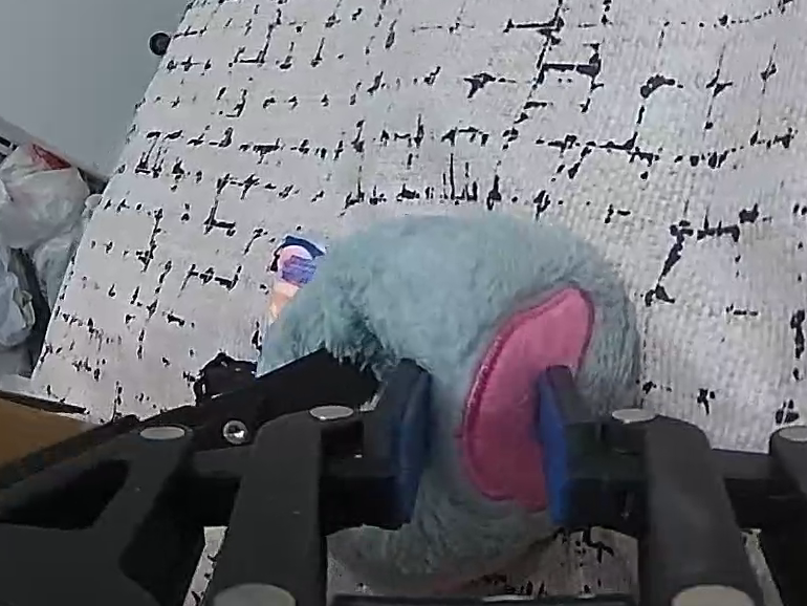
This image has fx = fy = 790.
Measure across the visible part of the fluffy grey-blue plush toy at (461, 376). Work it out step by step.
Real size ≈ 7.2 cm
Opposite edges: (397, 220), (530, 545)
Size in pixels = √((530 − 397)² + (545 − 220)²) = 351 px
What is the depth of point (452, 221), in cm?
16.4
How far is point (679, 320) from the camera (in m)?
0.18
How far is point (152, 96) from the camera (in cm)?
41.5
